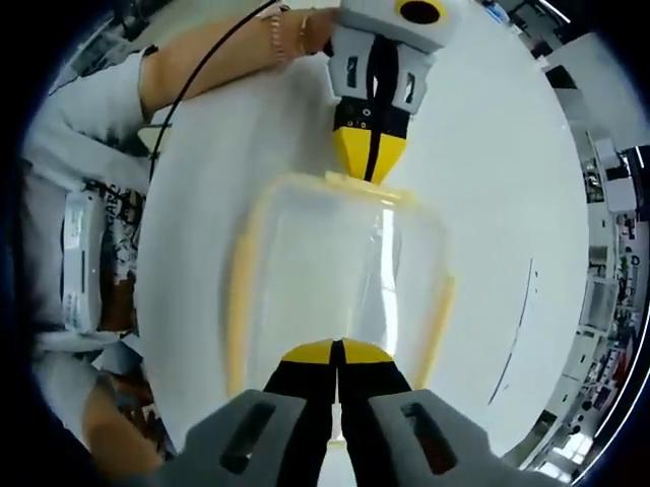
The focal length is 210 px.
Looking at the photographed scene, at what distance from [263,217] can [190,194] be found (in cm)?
8.6

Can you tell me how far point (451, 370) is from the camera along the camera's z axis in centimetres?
22.6

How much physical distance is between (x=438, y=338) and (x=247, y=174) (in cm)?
27.7

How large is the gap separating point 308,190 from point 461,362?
294 millimetres

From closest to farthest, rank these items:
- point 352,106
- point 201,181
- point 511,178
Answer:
point 352,106 < point 201,181 < point 511,178

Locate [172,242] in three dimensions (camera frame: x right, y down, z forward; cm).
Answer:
(-16.8, -0.4, 17.1)

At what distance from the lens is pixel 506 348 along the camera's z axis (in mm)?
249

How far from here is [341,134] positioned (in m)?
0.121

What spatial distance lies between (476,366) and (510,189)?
11.06 inches

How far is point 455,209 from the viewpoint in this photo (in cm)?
22.5

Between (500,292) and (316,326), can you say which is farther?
(500,292)

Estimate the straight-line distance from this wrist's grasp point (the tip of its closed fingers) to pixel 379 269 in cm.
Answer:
9.1

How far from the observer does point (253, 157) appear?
187mm

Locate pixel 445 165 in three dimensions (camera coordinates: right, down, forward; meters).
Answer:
(0.131, -0.099, 0.224)

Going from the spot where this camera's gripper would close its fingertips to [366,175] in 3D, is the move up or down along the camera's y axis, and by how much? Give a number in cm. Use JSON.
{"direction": "up", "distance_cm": 10.5}

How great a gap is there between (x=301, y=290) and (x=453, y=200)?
0.199 metres

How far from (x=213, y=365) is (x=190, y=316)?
0.195 feet

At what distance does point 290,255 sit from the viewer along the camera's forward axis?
0.192 metres

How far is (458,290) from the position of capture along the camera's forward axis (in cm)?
22.5

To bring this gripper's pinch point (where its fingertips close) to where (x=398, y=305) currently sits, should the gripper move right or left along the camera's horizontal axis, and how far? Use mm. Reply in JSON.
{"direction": "right", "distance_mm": 52}

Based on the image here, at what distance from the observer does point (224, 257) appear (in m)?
0.181

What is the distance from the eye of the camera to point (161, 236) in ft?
0.551

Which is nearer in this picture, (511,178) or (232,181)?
(232,181)

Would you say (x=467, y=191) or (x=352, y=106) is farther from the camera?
(x=467, y=191)

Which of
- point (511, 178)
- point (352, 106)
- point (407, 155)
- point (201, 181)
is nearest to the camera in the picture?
point (352, 106)

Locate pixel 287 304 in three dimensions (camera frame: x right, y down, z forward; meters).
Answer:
(-0.046, 0.054, 0.191)

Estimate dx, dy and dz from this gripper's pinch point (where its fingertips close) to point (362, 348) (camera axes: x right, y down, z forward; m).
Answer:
(0.000, -0.007, -0.034)
